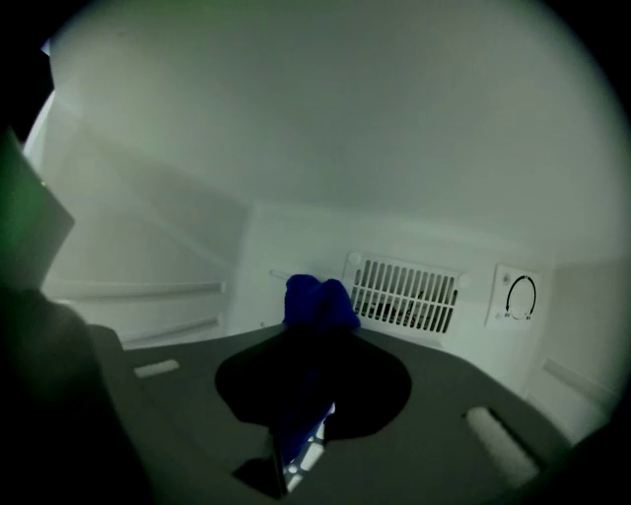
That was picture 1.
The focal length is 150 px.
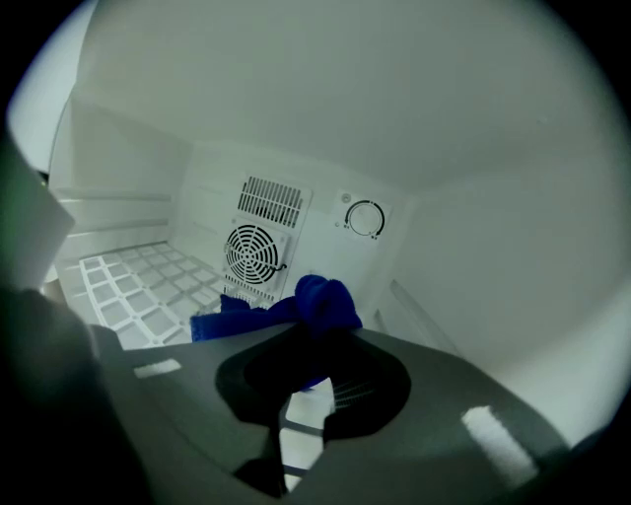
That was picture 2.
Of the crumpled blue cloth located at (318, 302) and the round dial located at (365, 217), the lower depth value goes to the crumpled blue cloth.
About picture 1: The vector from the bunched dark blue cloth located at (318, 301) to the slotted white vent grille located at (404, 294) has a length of 7 centimeters.
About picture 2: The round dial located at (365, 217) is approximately 4 centimeters in width.
